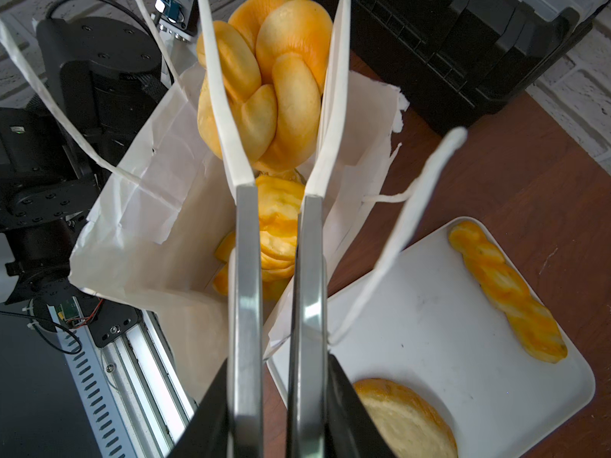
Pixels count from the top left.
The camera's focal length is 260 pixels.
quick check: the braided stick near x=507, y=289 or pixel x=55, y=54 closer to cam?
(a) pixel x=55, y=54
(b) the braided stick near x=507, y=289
(a) pixel x=55, y=54
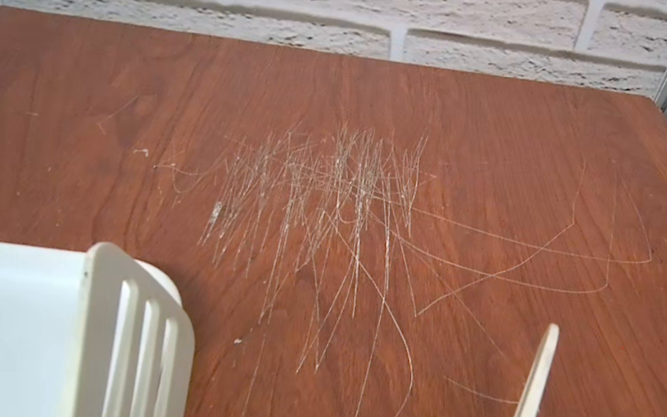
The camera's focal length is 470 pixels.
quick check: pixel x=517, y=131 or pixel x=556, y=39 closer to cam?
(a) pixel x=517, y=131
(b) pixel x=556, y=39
(a) pixel x=517, y=131
